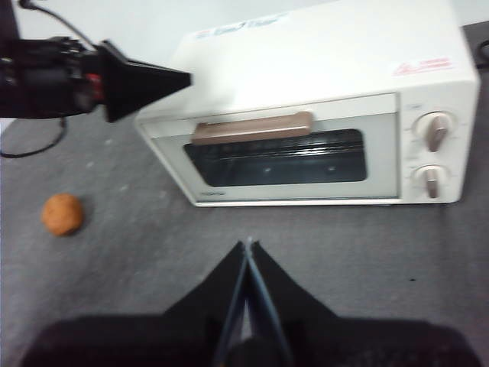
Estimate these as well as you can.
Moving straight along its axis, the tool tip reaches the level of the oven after 0.238 m.
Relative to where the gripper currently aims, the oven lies 0.057 m to the right and 0.010 m up.
